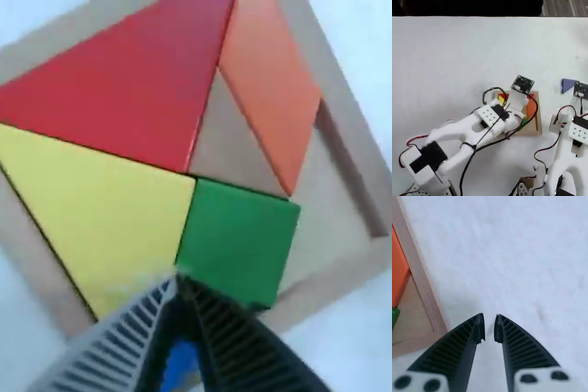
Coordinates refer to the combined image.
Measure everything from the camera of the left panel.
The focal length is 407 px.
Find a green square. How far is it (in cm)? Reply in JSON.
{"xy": [236, 243], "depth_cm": 12.4}
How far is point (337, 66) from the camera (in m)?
0.124
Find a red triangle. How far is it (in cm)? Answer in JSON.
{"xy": [124, 90], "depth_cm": 11.8}
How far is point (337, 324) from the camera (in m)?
0.139
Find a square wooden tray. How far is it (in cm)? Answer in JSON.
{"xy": [373, 180], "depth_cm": 12.9}
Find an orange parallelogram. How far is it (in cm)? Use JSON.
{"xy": [272, 81], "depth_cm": 12.2}
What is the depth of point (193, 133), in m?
0.121
